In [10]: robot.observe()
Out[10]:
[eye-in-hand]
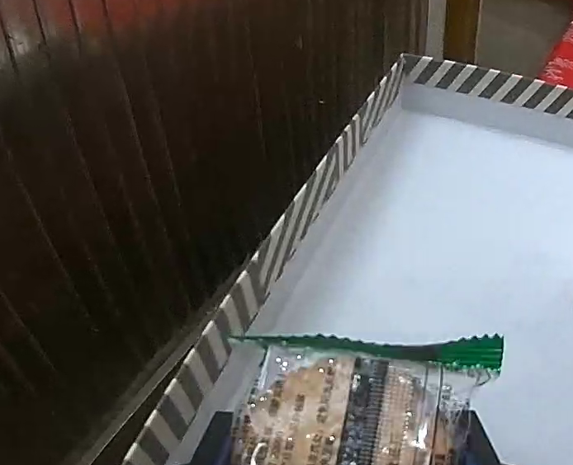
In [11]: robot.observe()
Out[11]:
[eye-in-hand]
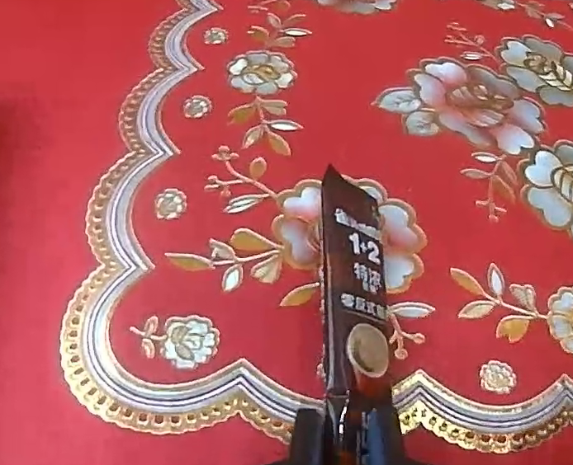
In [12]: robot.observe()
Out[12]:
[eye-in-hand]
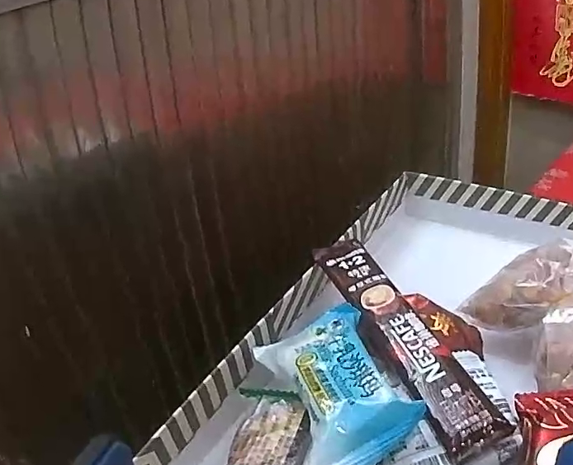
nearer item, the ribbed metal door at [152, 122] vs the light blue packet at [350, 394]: the light blue packet
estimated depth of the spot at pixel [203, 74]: 38.7 cm
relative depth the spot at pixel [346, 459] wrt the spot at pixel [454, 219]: -19.5 cm
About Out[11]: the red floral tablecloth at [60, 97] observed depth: 18.9 cm
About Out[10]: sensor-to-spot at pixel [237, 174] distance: 42.9 cm
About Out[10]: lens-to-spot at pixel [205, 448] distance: 9.7 cm
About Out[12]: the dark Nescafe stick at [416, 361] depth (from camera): 18.7 cm
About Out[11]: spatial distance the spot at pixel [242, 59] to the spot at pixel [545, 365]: 16.4 cm
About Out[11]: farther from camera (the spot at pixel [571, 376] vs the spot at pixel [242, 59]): the spot at pixel [242, 59]
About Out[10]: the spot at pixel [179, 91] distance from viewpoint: 34.4 cm
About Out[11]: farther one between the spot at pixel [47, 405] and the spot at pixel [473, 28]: the spot at pixel [473, 28]
